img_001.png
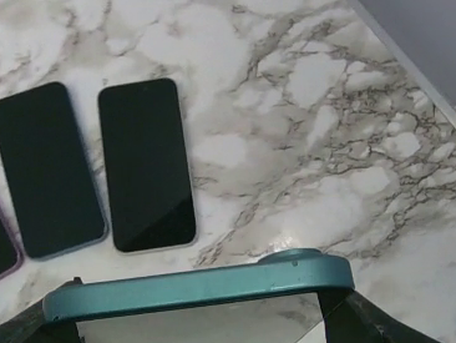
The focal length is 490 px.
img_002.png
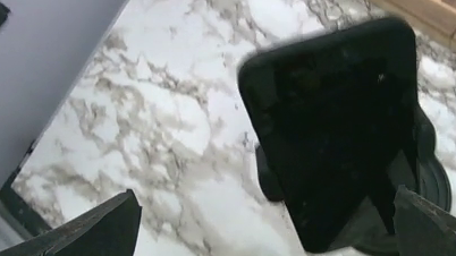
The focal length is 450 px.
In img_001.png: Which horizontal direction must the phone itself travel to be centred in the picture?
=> Right.
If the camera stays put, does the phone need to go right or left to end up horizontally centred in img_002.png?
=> Left.
